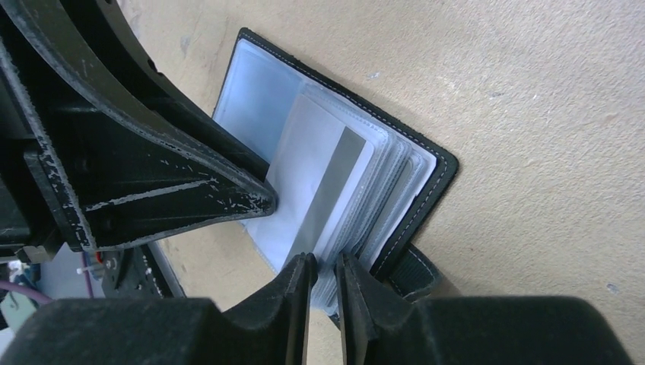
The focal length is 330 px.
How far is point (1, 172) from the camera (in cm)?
11.3
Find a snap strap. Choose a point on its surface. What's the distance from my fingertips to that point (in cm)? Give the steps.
Where the fingertips would meet: at (322, 267), depth ≈ 14.6 cm
Snap strap: at (411, 274), depth ≈ 14.0 cm
Ahead = object depth - fingertip depth = 14.0 - 14.6 = -0.6 cm
Right of the fingertips ≈ 3.7 cm
Down from the fingertips ≈ 0.1 cm
Distance = √(ahead² + right² + down²) = √((-0.6)² + 3.7² + 0.1²) = 3.7 cm
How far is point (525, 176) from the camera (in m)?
0.114
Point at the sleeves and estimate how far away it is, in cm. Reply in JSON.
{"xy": [396, 190], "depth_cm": 13.7}
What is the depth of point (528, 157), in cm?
11.3
